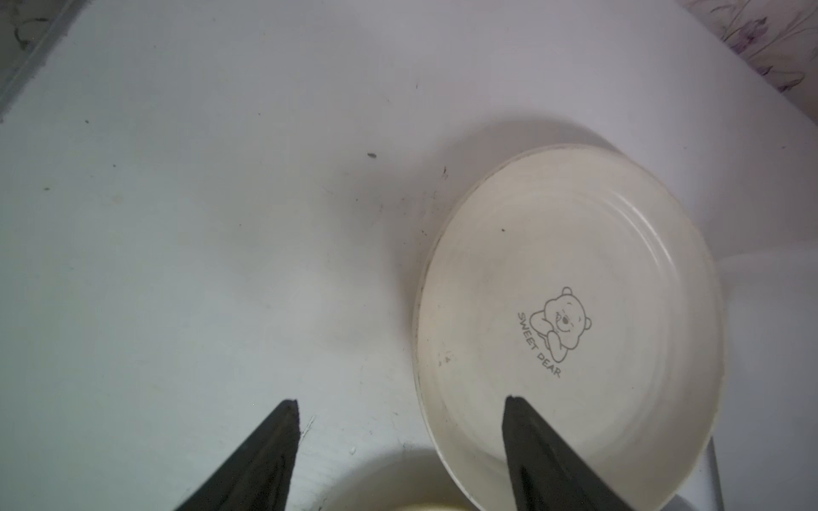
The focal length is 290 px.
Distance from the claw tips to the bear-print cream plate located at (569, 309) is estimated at fourteen centimetres.
